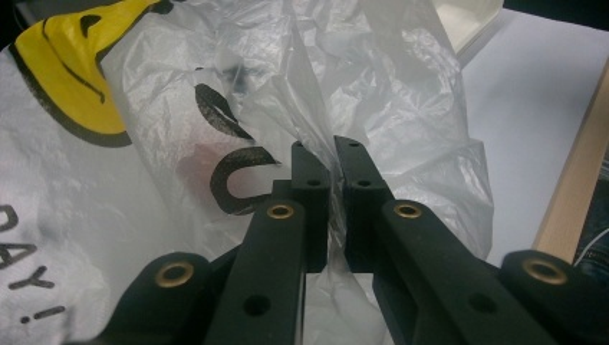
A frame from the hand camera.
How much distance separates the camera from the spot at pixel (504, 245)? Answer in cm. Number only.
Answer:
27.1
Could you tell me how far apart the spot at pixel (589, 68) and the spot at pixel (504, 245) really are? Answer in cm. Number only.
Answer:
36.3
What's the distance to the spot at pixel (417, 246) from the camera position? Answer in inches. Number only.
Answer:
2.5
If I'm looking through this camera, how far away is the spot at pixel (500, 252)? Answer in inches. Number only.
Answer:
10.5
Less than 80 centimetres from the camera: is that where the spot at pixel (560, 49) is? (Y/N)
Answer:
Y
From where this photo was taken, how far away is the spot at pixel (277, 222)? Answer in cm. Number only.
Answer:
7.4
